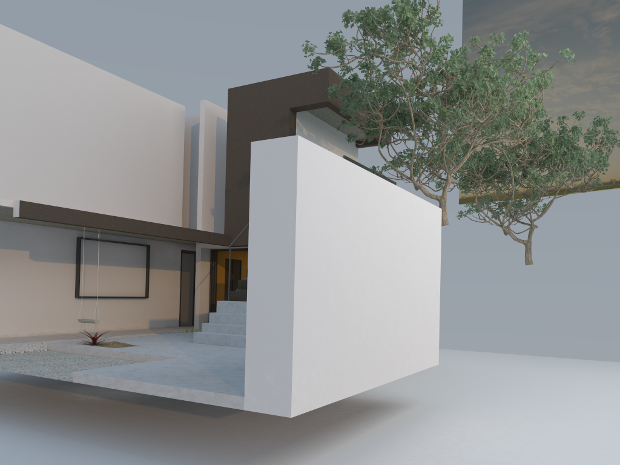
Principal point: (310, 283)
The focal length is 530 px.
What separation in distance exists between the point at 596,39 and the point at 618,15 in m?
0.94

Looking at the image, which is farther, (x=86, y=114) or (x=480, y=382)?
(x=86, y=114)

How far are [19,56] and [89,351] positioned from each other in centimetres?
613

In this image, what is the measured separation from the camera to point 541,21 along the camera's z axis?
2035cm

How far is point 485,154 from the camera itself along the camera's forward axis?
1460cm

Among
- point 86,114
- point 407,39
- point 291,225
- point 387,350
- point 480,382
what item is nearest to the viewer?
point 291,225

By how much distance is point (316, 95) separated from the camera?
37.9 ft

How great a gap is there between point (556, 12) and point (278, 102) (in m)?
14.1

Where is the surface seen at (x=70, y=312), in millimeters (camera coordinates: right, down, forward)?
(-5018, 610, 11201)

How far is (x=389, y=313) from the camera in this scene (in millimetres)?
6300

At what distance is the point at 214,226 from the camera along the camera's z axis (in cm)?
1389

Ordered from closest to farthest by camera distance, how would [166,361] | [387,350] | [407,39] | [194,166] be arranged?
1. [387,350]
2. [166,361]
3. [407,39]
4. [194,166]

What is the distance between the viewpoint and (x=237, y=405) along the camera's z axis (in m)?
4.72

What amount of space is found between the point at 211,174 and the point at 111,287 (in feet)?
12.7

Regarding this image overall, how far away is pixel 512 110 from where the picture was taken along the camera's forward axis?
11.5 metres

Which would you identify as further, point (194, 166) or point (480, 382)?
point (194, 166)

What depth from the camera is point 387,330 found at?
6.26 meters

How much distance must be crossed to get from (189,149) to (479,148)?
1252cm

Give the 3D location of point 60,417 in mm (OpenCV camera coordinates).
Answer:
(-3208, 1727, 6866)

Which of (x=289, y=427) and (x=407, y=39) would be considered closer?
(x=289, y=427)

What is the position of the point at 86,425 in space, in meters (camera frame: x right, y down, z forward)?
(-2.71, 1.73, 6.48)

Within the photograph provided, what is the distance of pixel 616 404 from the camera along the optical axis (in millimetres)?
8576

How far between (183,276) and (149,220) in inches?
72.7
